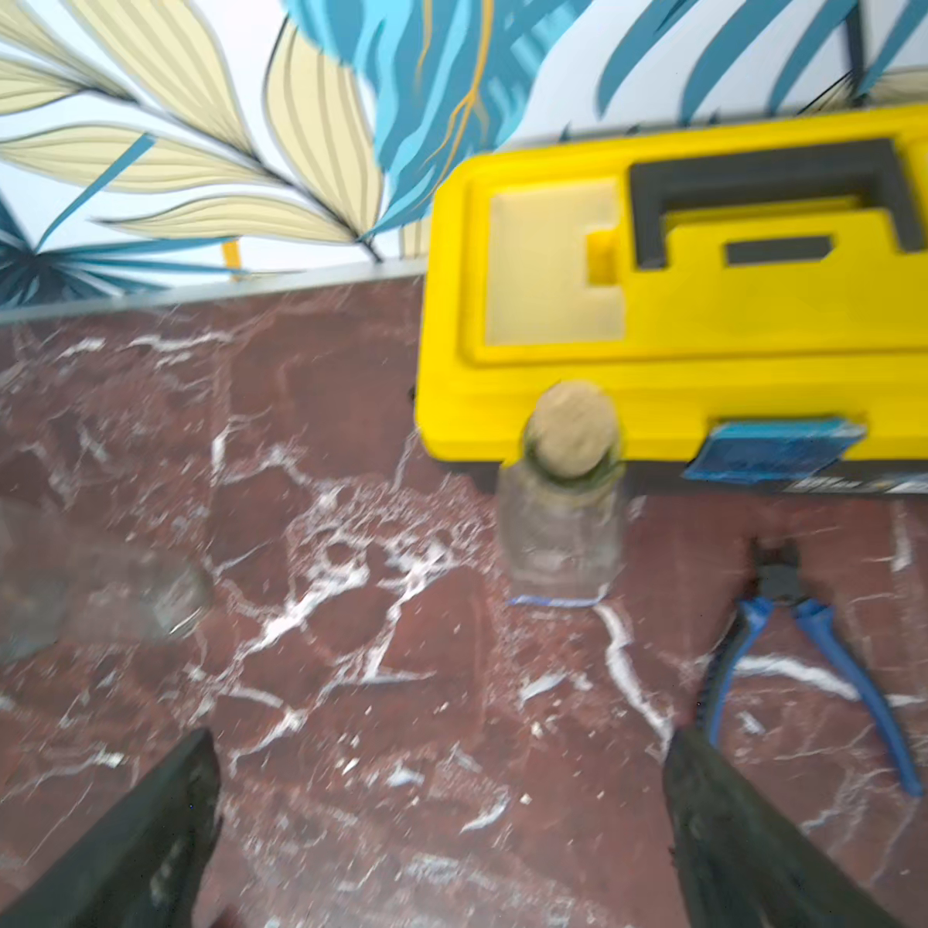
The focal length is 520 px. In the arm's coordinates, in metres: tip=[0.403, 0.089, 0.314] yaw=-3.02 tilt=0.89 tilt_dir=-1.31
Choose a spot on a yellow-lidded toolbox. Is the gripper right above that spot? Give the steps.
Yellow-lidded toolbox: pixel (879, 301)
Spot straight below the gripper: (509, 718)
Offset right in the picture ≈ 0.180 m
Offset up in the picture ≈ 0.164 m
Picture right, in the arm's axes = (cos(yaw), sin(yaw)) = (cos(-3.02), sin(-3.02)) = (-0.993, -0.121)
Picture up, in the arm's axes = (-sin(yaw), cos(yaw)) = (0.121, -0.993)
Move = offset right × picture right + offset up × picture up = 0.180 × (-0.993, -0.121) + 0.164 × (0.121, -0.993) = (-0.159, -0.185) m
New position = tip + move = (0.403, 0.089) + (-0.159, -0.185) = (0.244, -0.096) m
Length of the move = √((-0.159)² + (-0.185)²) = 0.244 m
Lined up (within 0.02 m)? 0.244 ≥ 0.02, so no
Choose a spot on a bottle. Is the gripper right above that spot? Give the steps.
Bottle: pixel (560, 494)
Spot straight below the gripper: (509, 718)
Offset right in the picture ≈ 0.028 m
Offset up in the picture ≈ 0.060 m
Picture right, in the arm's axes = (cos(yaw), sin(yaw)) = (cos(-3.02), sin(-3.02)) = (-0.993, -0.121)
Picture up, in the arm's axes = (-sin(yaw), cos(yaw)) = (0.121, -0.993)
Move = offset right × picture right + offset up × picture up = 0.028 × (-0.993, -0.121) + 0.060 × (0.121, -0.993) = (-0.021, -0.063) m
New position = tip + move = (0.403, 0.089) + (-0.021, -0.063) = (0.382, 0.026) m
Length of the move = √((-0.021)² + (-0.063)²) = 0.066 m
Lined up (within 0.02 m)? 0.066 ≥ 0.02, so no
